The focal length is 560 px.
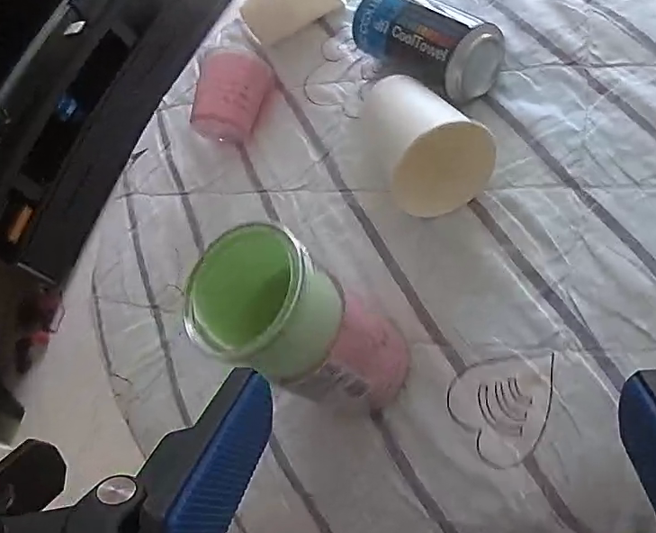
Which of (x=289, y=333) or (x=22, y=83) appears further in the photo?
(x=22, y=83)

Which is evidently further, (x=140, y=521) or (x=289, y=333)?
(x=289, y=333)

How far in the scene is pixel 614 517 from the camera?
0.860 feet

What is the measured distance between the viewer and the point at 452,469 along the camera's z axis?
29.6 centimetres

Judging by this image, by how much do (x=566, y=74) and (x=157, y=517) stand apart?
15.44 inches

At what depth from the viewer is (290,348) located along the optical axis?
0.243 meters

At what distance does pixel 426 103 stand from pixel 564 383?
0.190m

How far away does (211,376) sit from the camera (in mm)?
400

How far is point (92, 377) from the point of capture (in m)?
1.497

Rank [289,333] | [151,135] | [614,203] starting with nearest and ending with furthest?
[289,333]
[614,203]
[151,135]

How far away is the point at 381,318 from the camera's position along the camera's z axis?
34.1cm

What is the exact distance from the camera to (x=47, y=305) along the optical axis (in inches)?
66.48

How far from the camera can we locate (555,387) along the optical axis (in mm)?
287

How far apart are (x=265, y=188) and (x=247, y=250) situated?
0.612ft

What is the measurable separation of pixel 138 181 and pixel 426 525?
416 mm

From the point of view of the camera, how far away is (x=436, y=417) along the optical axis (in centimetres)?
31.3

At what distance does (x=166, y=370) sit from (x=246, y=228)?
0.686 ft

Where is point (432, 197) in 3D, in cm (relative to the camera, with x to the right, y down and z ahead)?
(6.7, -4.4, 35.0)

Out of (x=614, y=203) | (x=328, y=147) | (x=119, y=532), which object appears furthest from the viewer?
(x=328, y=147)

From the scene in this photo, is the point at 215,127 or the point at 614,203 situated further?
the point at 215,127

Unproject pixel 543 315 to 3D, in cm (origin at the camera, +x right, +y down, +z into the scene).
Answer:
(12.5, 3.0, 30.6)

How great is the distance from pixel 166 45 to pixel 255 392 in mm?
1917

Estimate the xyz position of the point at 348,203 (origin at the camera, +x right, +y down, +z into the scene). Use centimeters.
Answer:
(1.5, -4.6, 40.5)
